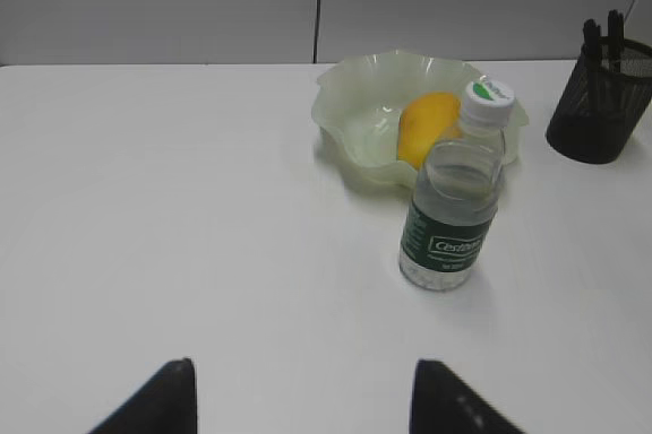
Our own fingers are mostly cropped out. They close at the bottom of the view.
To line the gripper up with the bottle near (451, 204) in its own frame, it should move 11 cm to the right and 3 cm down.
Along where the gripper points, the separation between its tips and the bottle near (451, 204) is 28 cm.
